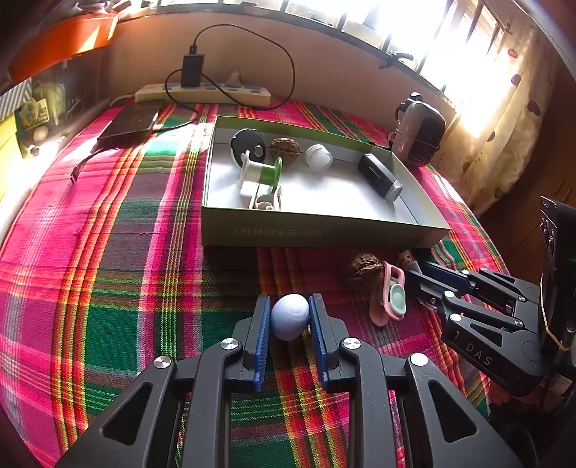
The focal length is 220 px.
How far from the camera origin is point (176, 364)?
0.225ft

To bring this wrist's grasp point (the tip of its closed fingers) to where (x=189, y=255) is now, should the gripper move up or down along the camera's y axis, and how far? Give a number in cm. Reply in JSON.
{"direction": "up", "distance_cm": 2.8}

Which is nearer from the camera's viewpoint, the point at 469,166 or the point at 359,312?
the point at 359,312

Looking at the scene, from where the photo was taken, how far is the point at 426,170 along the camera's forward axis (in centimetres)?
42.9

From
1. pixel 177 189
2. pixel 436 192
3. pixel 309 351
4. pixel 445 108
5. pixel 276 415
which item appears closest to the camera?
pixel 276 415

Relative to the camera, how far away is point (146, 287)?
0.113 meters

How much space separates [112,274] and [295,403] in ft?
0.442

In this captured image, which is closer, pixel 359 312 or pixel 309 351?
pixel 309 351

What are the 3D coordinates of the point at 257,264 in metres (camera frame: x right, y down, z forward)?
(-0.021, 0.013, 0.147)

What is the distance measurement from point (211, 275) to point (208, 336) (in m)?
0.039

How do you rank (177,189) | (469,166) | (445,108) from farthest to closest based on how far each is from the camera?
(469,166)
(445,108)
(177,189)

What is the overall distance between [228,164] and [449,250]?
285 mm

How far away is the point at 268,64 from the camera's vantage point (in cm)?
37.8

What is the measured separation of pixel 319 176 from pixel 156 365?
0.227 metres

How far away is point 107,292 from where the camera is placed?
0.333ft

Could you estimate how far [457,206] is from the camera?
354 millimetres

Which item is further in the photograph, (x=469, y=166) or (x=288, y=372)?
(x=469, y=166)

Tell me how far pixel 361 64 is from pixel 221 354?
62.8 cm

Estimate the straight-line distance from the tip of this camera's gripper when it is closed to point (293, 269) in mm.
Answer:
28

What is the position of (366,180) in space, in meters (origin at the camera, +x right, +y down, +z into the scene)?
(0.100, -0.081, 0.263)

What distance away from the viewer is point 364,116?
525mm

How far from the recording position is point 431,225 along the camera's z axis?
221mm

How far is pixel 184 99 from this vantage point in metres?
0.299

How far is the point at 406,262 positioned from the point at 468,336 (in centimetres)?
9.4

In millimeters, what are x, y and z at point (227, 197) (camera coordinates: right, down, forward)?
(-50, -39, 175)

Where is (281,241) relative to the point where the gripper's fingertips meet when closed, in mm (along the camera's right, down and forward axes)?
(-4, -37, 22)

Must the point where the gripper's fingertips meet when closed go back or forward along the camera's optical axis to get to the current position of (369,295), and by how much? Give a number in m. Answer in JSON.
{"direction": "forward", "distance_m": 0.025}
